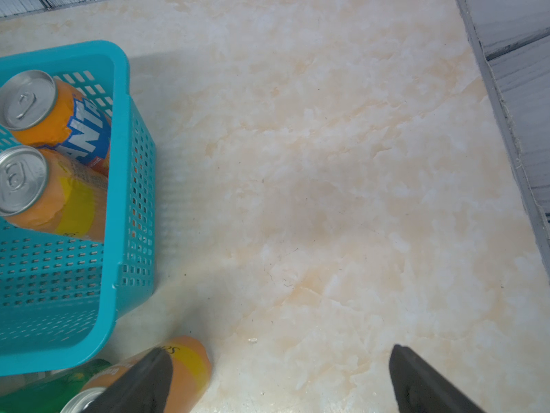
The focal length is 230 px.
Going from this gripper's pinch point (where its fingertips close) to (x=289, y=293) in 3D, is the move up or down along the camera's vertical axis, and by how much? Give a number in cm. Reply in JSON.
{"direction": "down", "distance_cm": 3.5}

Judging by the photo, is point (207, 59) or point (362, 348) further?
point (207, 59)

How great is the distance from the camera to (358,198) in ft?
0.881

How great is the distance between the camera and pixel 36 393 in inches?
7.19

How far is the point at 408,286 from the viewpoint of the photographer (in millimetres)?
239

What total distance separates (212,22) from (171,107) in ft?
0.465

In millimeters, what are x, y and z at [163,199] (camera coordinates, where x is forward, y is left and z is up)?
(296, 140, 7)

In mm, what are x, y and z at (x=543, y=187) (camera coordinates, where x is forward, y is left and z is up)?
(250, -301, 20)

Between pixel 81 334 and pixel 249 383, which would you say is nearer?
pixel 81 334

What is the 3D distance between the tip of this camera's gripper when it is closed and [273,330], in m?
0.167

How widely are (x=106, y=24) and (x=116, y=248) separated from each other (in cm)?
39.6

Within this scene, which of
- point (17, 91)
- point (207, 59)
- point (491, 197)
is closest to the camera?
point (17, 91)

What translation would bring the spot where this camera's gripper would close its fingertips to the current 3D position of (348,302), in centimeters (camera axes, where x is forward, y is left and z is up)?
(14.9, -7.6, -4.1)

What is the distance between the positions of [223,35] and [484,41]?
0.353 m

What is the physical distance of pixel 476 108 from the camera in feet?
0.921

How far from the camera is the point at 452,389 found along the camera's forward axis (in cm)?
6.3

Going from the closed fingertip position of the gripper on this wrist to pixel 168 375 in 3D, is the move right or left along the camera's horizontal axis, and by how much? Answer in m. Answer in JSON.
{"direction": "left", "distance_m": 0.046}

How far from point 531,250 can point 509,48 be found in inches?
9.42

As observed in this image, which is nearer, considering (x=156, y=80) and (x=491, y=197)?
(x=491, y=197)

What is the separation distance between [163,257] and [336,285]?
203mm

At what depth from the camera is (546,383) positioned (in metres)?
0.203

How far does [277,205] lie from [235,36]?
248 mm

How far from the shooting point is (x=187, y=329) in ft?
0.834

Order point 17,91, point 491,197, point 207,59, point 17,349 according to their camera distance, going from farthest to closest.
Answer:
point 207,59 → point 491,197 → point 17,91 → point 17,349

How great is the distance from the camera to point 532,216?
0.796 feet

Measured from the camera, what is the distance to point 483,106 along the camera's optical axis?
281 mm

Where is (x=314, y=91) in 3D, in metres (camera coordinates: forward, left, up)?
(0.311, -0.052, 0.141)
